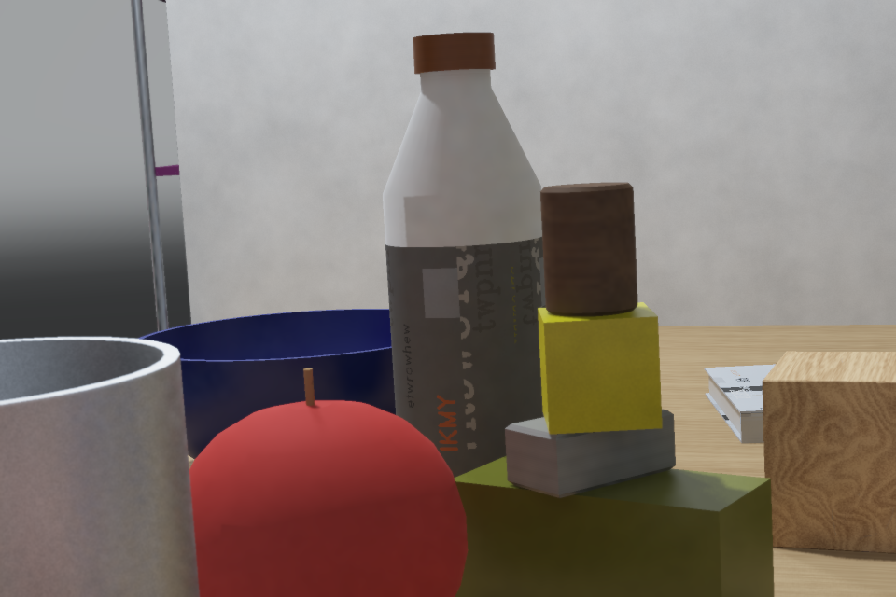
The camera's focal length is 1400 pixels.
The distance between the lens and the cube @ (600, 371) is sixteen inches.
In camera coordinates, pixel (81, 463) has a depth of ten inches.
The distance from pixel (608, 8) to the bottle @ (463, 259) is twenty-two inches.
The depth at the cylinder @ (589, 249) is sixteen inches.
Measured in 3D, the distance from the block @ (585, 456) to the cube @ (600, 371) is one inch.
Seen from the camera, of the bottle @ (463, 259) and the block @ (585, 456) the further one is the bottle.
